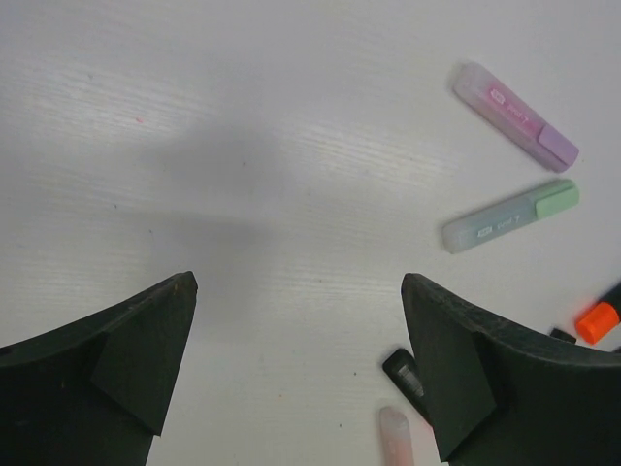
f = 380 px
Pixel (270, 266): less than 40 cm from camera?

yes

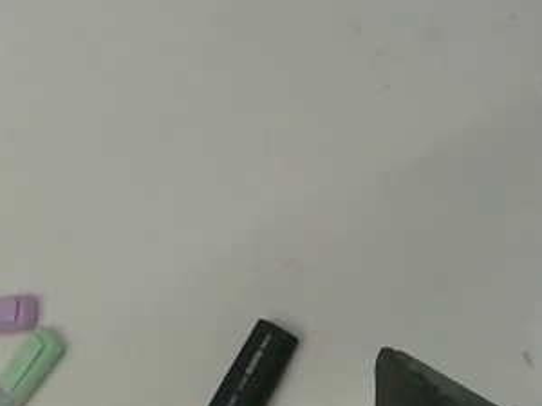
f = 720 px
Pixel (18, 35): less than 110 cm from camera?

yes

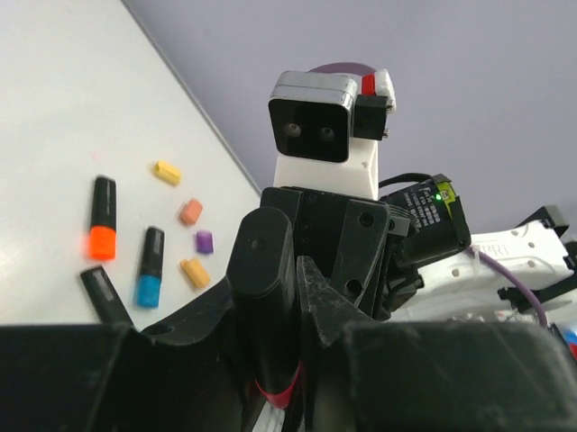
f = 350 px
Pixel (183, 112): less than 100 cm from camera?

yes

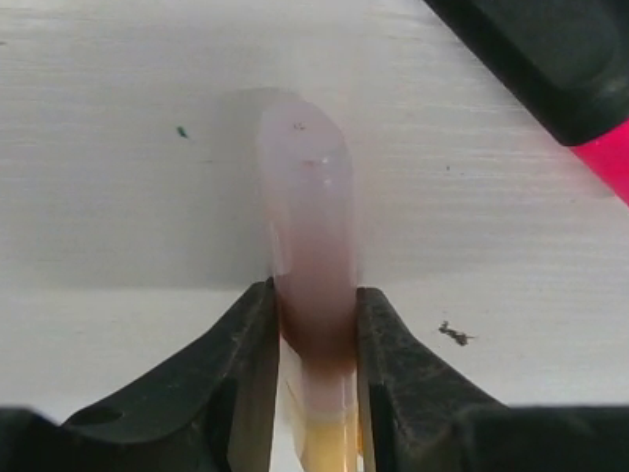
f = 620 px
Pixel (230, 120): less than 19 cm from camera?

yes

